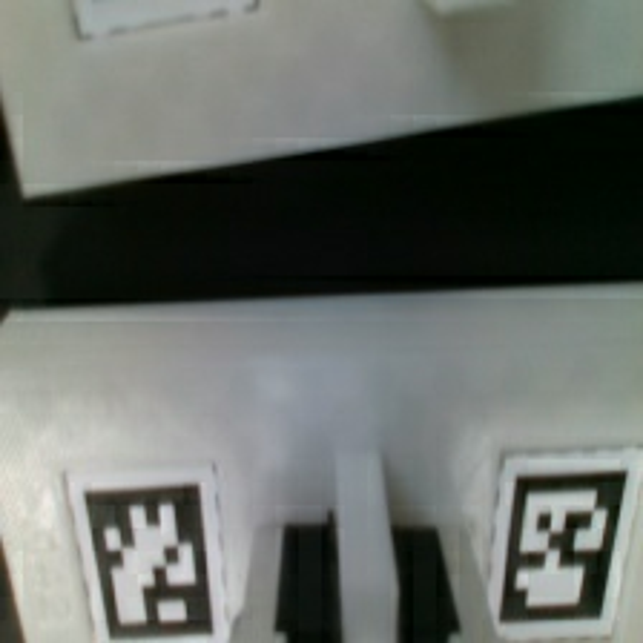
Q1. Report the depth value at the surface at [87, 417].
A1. 7.3 centimetres

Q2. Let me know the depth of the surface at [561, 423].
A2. 7.2 centimetres

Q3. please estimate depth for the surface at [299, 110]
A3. 6.6 centimetres

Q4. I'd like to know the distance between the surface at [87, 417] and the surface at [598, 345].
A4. 8.1 centimetres

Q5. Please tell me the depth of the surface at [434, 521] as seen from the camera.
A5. 7.6 centimetres

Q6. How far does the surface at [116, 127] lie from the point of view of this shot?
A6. 6.7 centimetres

